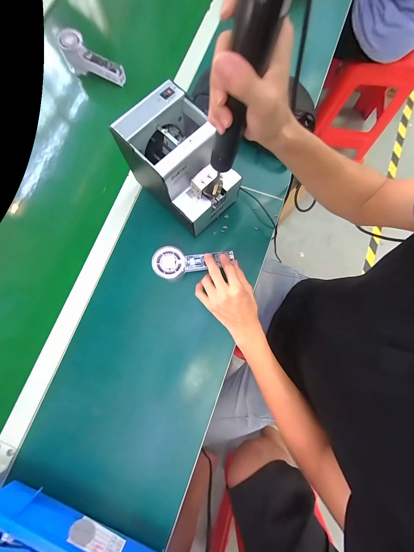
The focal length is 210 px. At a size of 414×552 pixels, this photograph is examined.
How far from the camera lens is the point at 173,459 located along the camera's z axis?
0.480 m

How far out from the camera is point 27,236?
0.524 metres

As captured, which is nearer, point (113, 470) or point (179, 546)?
point (113, 470)

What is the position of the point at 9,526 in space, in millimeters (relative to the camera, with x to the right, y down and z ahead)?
(-272, 346, 290)

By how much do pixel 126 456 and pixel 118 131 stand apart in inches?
24.50

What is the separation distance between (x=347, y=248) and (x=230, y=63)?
4.321 ft

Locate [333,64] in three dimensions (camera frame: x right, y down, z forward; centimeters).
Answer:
(57.3, -95.5, 94.9)

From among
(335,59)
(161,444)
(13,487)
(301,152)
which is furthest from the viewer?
(335,59)

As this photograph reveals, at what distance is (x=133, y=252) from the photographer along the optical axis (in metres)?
0.549

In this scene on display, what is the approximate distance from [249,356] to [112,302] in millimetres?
378

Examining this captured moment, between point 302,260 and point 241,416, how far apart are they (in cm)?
106.7

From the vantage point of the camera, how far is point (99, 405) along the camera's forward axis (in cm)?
50.5

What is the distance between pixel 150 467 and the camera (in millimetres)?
454

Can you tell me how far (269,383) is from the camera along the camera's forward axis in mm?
361

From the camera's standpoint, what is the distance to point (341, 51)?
2.901 ft

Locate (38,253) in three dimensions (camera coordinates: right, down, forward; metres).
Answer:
(-0.444, -0.060, 0.554)

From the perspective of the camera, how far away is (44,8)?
97.7cm

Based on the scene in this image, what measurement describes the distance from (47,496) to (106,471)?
0.095 metres

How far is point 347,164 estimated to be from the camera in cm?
30.6

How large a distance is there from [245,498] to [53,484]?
1.386ft

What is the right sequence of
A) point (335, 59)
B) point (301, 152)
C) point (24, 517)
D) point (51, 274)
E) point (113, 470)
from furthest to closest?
1. point (335, 59)
2. point (51, 274)
3. point (113, 470)
4. point (24, 517)
5. point (301, 152)

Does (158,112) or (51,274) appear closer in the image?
(158,112)

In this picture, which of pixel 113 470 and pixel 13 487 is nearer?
pixel 13 487
